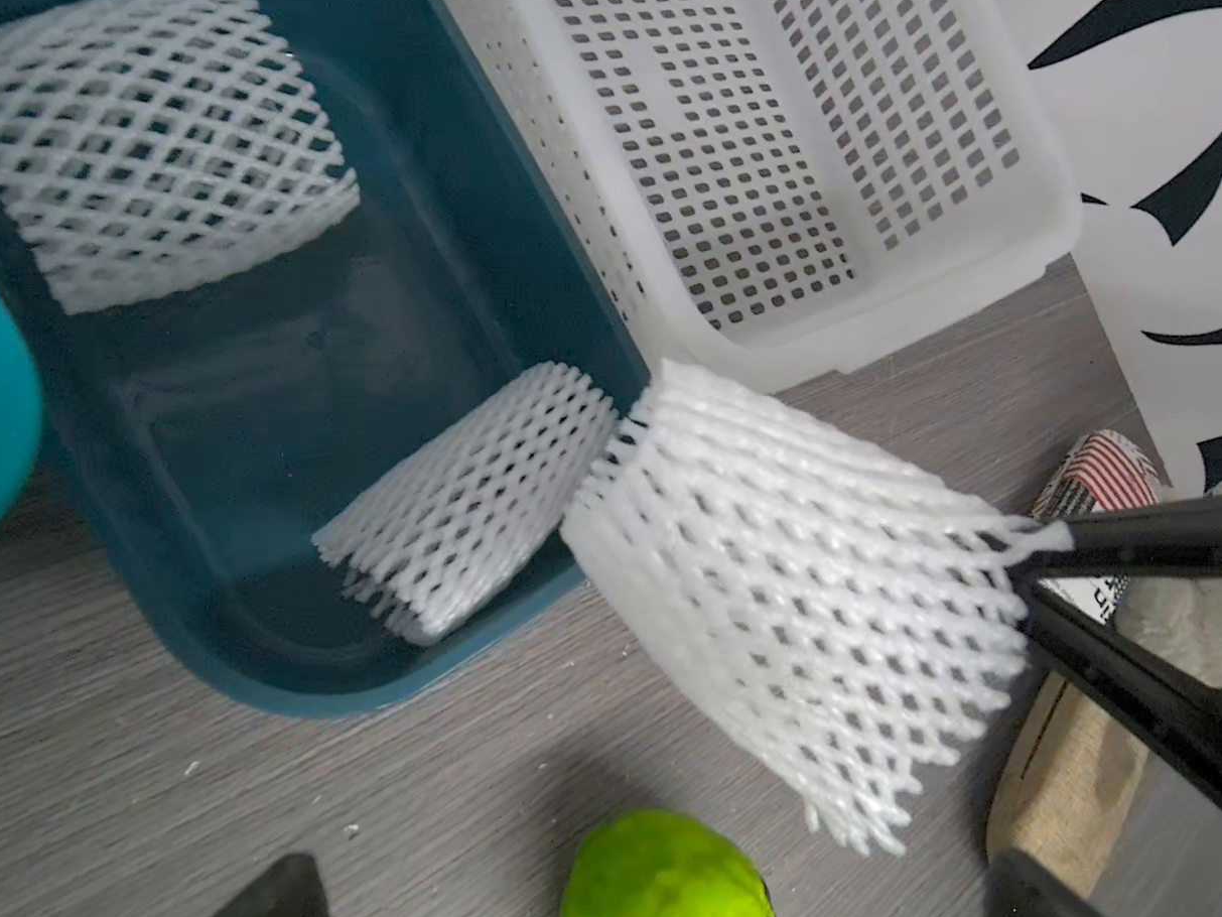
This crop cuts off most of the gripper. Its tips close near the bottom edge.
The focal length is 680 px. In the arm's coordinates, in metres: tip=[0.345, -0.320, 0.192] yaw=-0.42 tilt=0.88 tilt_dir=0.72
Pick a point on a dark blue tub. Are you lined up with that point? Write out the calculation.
Dark blue tub: pixel (236, 400)
Spot straight below the gripper: (428, 799)
Error right in the image ~ -0.080 m
Error up in the image ~ 0.127 m
Image right, in the arm's axes = (cos(yaw), sin(yaw)) = (cos(-0.42), sin(-0.42)) = (0.913, -0.408)
Image up, in the arm's axes = (-sin(yaw), cos(yaw)) = (0.408, 0.913)
Move = error right * image right + error up * image up = -0.080 * (0.913, -0.408) + 0.127 * (0.408, 0.913) = (-0.021, 0.149) m
Goal = tip + move = (0.345, -0.320) + (-0.021, 0.149) = (0.324, -0.171) m
Length of the move = sqrt((-0.021)**2 + 0.149**2) = 0.150 m
Lined up (within 0.02 m)? 0.150 >= 0.02, so no
